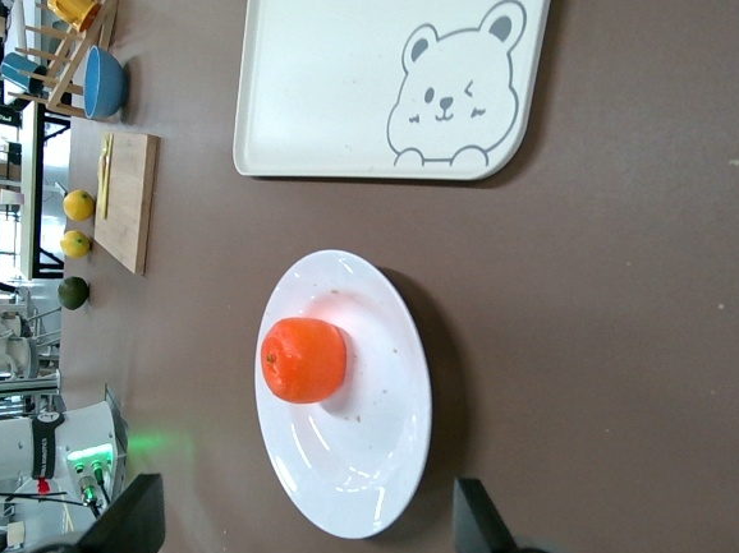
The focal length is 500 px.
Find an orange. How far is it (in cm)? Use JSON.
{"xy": [304, 360], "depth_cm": 39.5}
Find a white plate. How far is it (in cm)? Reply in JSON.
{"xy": [370, 448], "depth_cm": 39.9}
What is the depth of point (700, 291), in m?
0.228
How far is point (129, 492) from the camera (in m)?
0.133
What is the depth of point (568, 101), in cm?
27.7
